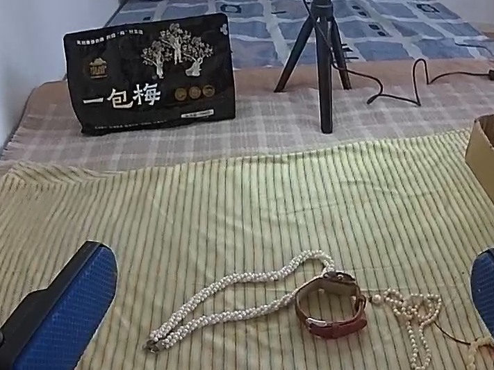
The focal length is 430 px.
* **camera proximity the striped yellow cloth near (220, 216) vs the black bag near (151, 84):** striped yellow cloth
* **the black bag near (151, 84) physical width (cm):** 14.5
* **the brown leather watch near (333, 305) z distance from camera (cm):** 35.2
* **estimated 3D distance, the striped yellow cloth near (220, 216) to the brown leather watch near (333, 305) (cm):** 15.6
